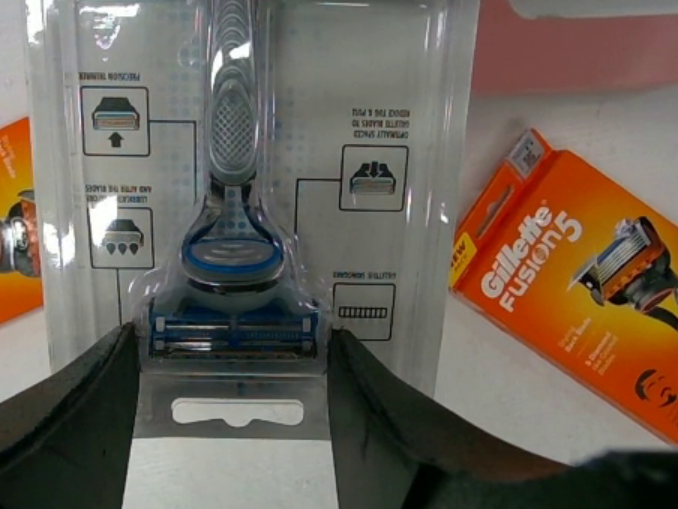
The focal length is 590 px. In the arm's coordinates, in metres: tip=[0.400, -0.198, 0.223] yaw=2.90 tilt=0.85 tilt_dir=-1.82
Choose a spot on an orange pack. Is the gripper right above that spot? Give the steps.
Orange pack: pixel (572, 265)
Spot straight below the gripper: (238, 338)
Offset right in the picture ≈ 0.181 m
Offset up in the picture ≈ 0.016 m
Picture right, in the arm's axes = (cos(yaw), sin(yaw)) = (cos(2.90), sin(2.90)) = (-0.971, 0.239)
Picture up, in the arm's axes = (-sin(yaw), cos(yaw)) = (-0.239, -0.971)
Move = offset right · picture right + offset up · picture up = 0.181 · (-0.971, 0.239) + 0.016 · (-0.239, -0.971) = (-0.180, 0.028) m
New position = tip + move = (0.400, -0.198) + (-0.180, 0.028) = (0.220, -0.170) m
Length of the move = √((-0.180)² + 0.028²) = 0.182 m
Lined up (within 0.02 m)? 0.182 ≥ 0.02, so no
